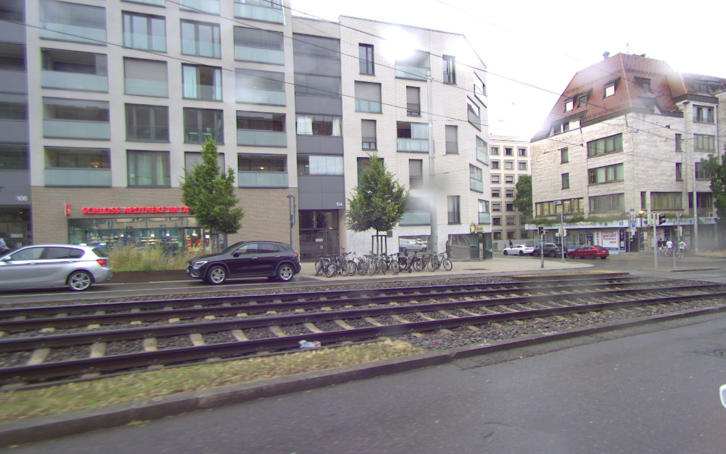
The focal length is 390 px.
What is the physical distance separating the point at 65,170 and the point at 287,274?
17669 mm

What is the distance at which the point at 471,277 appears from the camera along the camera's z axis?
51.5ft

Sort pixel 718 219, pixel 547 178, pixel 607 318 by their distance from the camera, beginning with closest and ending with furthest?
1. pixel 607 318
2. pixel 718 219
3. pixel 547 178

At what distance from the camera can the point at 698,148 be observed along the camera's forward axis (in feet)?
150

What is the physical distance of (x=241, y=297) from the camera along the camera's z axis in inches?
389

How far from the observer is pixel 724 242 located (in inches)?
1898

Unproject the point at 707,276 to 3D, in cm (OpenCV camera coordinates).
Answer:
(1508, 209, 1746)

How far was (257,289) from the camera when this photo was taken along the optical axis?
1108cm

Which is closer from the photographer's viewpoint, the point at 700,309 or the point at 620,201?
the point at 700,309

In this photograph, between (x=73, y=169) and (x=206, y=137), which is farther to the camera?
(x=73, y=169)

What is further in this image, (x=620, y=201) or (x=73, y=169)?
(x=620, y=201)

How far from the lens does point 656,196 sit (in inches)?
1747

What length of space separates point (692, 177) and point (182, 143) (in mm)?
53070

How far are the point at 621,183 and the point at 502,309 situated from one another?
42516mm

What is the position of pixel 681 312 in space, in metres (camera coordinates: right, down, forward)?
(6.51, 1.68, 8.14)

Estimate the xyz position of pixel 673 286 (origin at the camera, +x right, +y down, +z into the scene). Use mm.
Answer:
(11446, 2112, 14674)

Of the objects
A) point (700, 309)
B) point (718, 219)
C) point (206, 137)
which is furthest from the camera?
point (718, 219)

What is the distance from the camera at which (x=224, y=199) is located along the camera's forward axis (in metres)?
19.9

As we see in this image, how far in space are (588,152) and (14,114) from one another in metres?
53.8

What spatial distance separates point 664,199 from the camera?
44.5m

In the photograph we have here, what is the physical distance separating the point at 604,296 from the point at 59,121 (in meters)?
29.4

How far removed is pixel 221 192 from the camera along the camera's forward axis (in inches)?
787

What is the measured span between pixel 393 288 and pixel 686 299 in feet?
24.9
